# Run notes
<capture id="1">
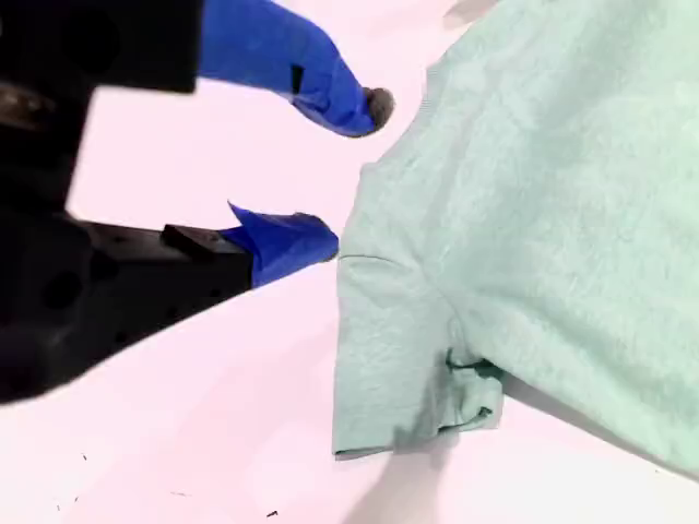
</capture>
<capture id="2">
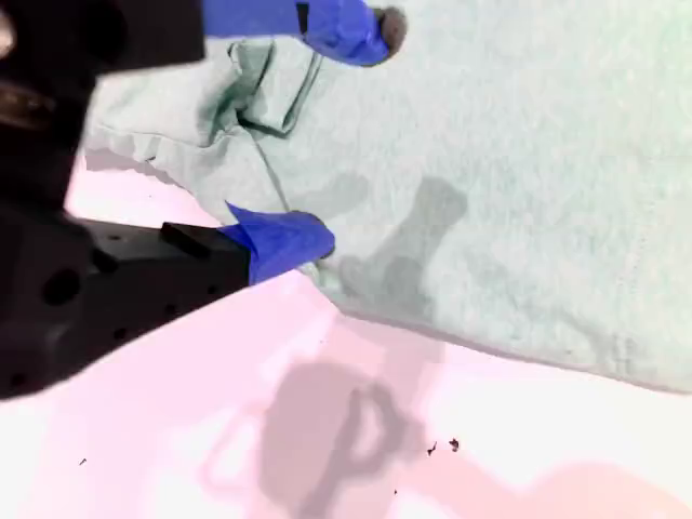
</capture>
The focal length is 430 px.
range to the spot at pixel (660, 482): 8.6 cm
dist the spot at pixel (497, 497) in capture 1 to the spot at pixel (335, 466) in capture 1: 5.7 cm
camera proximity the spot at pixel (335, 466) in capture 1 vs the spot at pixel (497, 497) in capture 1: The spot at pixel (497, 497) in capture 1
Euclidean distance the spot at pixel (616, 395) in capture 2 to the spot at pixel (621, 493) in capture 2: 2.0 cm
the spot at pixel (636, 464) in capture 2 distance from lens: 8.9 cm
